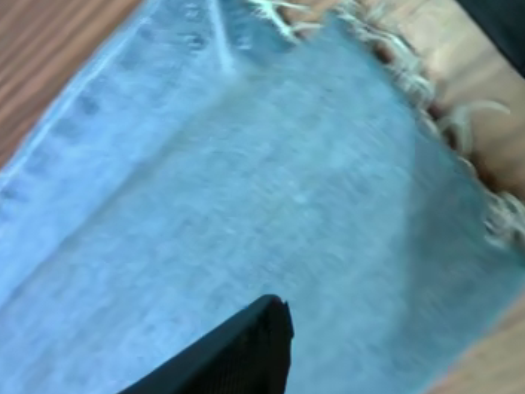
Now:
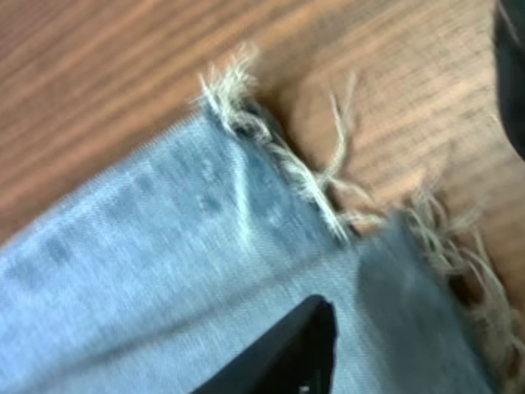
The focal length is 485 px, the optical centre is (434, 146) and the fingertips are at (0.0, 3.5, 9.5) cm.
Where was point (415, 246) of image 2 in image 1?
[344, 26]
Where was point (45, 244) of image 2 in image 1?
[77, 103]
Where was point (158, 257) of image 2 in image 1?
[166, 96]
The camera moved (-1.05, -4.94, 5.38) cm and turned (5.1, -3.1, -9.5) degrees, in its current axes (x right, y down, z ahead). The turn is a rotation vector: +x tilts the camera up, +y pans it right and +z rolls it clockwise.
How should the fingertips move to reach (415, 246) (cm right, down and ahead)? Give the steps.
In image 1: (344, 26)
Lens distortion: small
With the camera's turn undone = (344, 26) rotated by (-5.1, 3.1, 9.5) degrees = (389, 61)
Shift in y = 61 − 246 = -185 px
Pixels from centre = 61 − 146 = -85 px
Depth = (focal length × move down − pixels from centre × move ahead) / shift = (485 × (-4.94) − (-85) × 5.38) / (-185) = (-2395.9 − (-457.3)) / (-185) = -1938.6 / (-185) = 10.5 cm
Right of the camera = (x − centre x) × depth / focal length = (415 − 434) × 10.5 / 485 = -0.4 cm
Down from the camera = (y − centre y) × depth / focal length = (246 − 146) × 10.5 / 485 = 2.2 cm
Offset = (right, down, depth) − fingertips = (-0.4, 2.2, 10.5) − (0.0, 3.5, 9.5) = (-0.4, -1.3, 1.0) cm
Is that point where the fingertips would close? maybe
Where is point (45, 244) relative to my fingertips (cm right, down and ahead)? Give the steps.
In image 1: (77, 103)
Lens distortion: small
With the camera's turn undone = (77, 103) rotated by (-5.1, 3.1, 9.5) degrees = (127, 93)
Shift in y = 93 − 244 = -151 px
Pixels from centre = 93 − 146 = -53 px
Depth = (focal length × move down − pixels from centre × move ahead) / shift = (485 × (-4.94) − (-53) × 5.38) / (-151) = (-2395.9 − (-285.14)) / (-151) = -2110.76 / (-151) = 14.0 cm
Right of the camera ≈ -11.4 cm
Down from the camera ≈ 2.9 cm
Offset = (right, down, depth) − fingertips = (-11.4, 2.9, 14.0) − (0.0, 3.5, 9.5) = (-11.4, -0.6, 4.5) cm
Is that point where the fingertips would close? no
